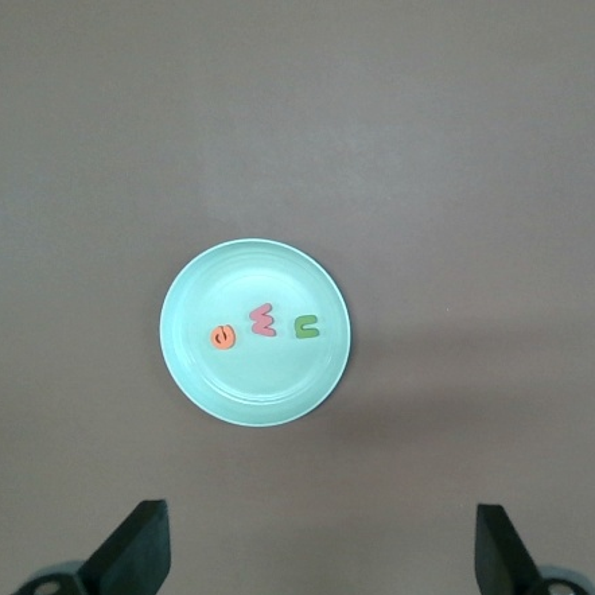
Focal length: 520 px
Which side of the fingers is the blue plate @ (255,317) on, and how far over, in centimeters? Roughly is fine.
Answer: Left by 10 centimeters
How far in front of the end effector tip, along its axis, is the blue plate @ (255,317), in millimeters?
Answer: Roughly 399 millimeters
